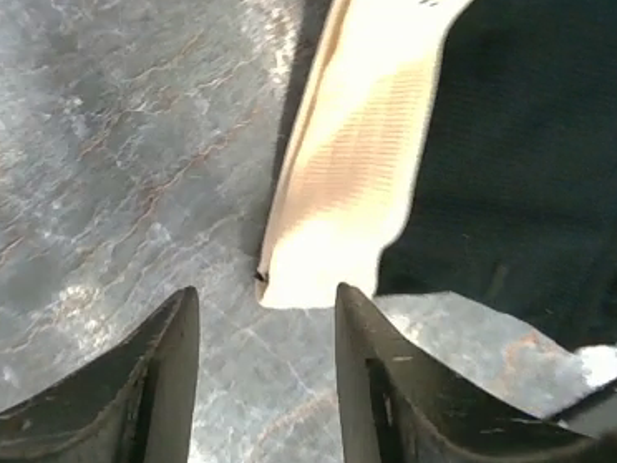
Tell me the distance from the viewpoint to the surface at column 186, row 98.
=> 17.0 cm or so.
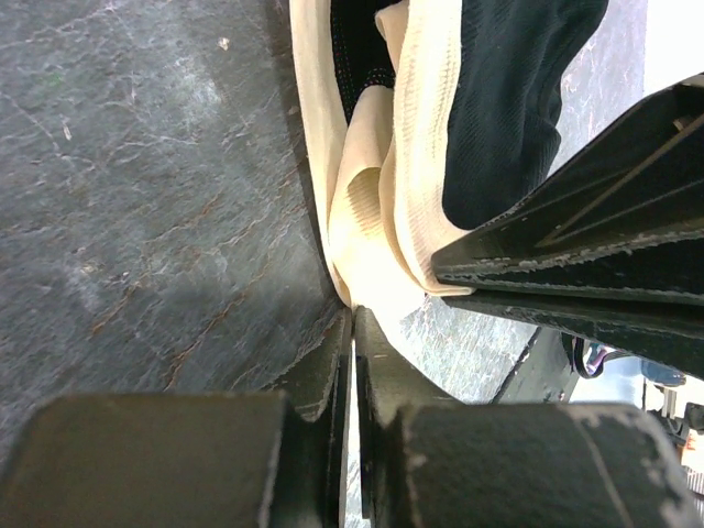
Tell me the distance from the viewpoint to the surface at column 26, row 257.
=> 8.2 cm or so.
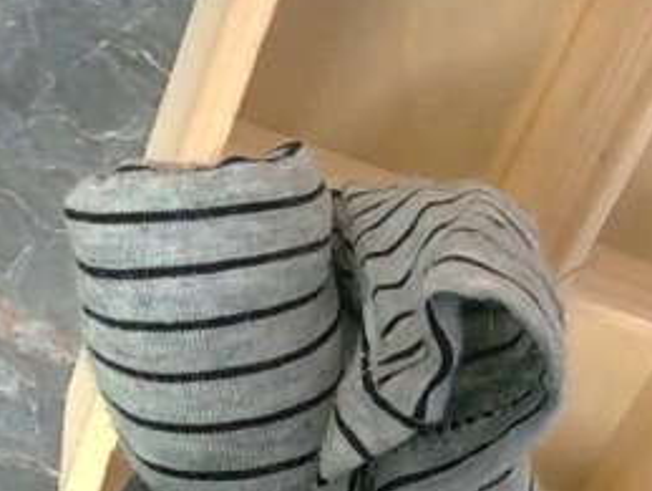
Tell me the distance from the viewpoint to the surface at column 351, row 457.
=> 11.2 cm or so.
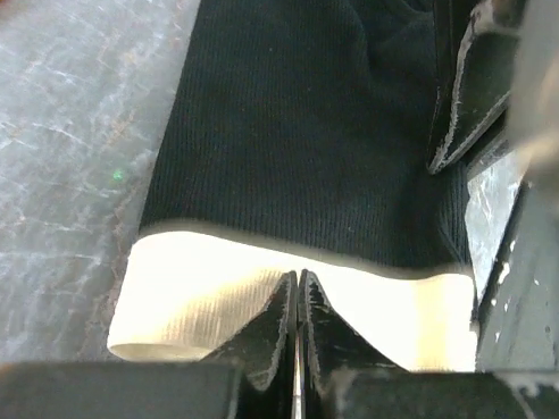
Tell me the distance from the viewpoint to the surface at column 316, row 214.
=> 16.0 cm or so.
